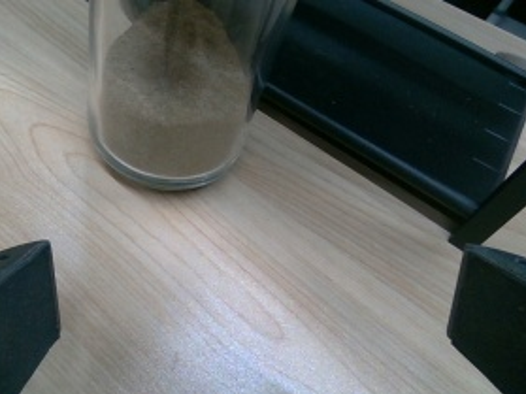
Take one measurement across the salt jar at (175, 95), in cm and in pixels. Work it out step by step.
Real size ≈ 5.6 cm
Endpoints: (91, 95), (257, 95)
Apparent size = 257 - 91 = 166 px
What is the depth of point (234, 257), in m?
0.143
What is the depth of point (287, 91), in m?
0.201
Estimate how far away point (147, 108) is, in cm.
12.7
